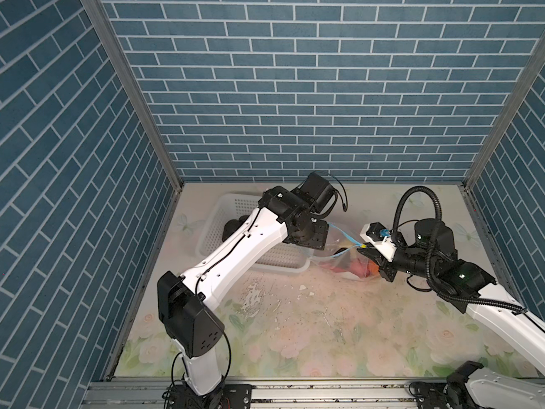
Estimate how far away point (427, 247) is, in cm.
58.7
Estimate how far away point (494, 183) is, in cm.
112.0
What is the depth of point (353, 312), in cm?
90.2
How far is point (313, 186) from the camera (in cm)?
61.0
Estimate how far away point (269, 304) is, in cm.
91.7
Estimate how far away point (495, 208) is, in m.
1.110
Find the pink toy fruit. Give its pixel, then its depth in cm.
(361, 266), 79.1 cm
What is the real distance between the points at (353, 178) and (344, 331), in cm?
62.0
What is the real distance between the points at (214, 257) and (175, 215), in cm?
74.5
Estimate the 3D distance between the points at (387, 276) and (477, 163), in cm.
76.4
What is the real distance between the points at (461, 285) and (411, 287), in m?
0.134
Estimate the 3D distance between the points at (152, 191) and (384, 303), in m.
0.878
